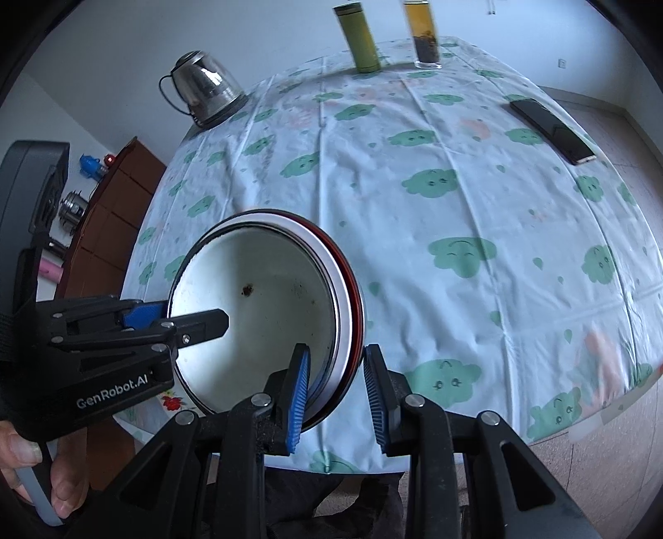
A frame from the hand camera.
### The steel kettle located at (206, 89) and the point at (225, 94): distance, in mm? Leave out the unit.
59

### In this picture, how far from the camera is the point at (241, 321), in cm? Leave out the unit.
16.7

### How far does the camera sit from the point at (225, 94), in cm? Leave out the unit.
51.4

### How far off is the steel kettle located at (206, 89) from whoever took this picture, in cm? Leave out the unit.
47.6

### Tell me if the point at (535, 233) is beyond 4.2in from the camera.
yes

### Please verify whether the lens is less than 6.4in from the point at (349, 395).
no

